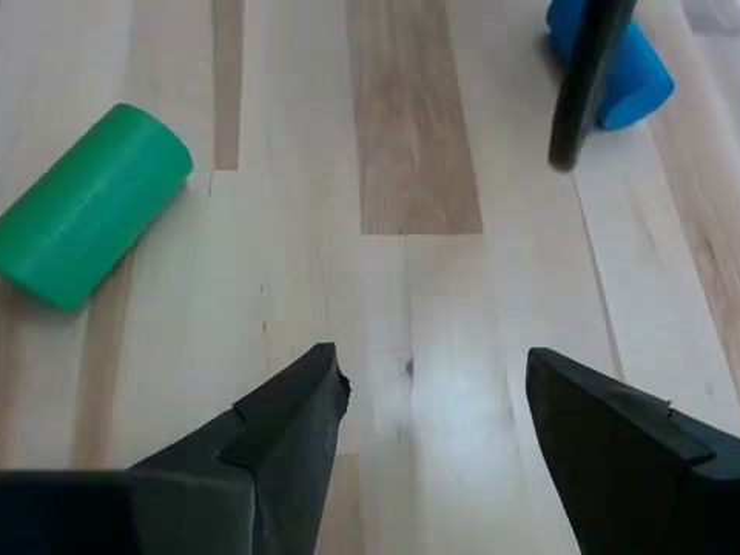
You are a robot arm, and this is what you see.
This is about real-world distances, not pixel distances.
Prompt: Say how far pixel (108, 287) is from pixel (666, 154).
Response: approximately 22.7 cm

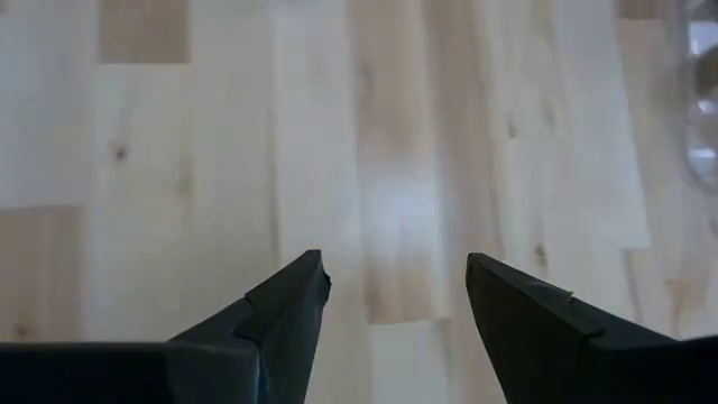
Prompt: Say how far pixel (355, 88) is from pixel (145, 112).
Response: approximately 11.2 cm

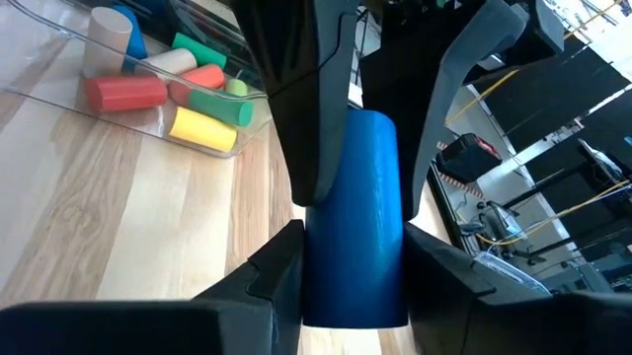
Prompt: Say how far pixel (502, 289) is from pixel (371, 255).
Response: approximately 3.1 cm

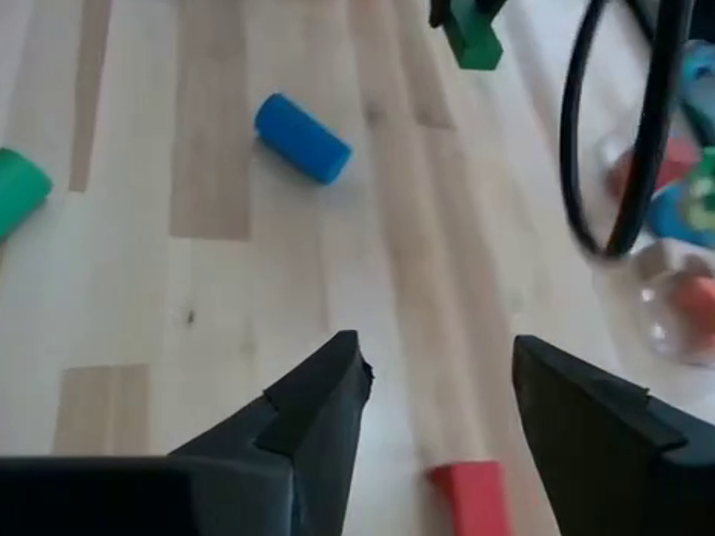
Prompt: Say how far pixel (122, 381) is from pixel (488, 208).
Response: approximately 27.4 cm

